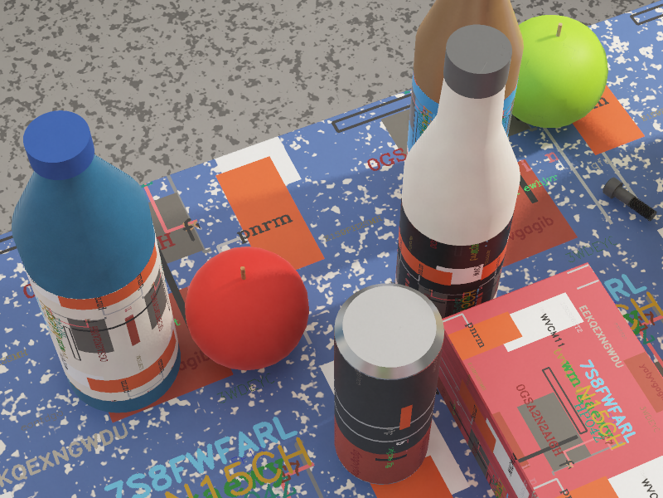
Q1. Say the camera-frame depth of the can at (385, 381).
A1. 23.2in

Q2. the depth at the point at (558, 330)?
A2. 26.7in

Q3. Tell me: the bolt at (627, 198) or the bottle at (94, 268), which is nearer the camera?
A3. The bottle

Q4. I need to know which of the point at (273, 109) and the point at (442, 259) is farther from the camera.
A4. The point at (273, 109)

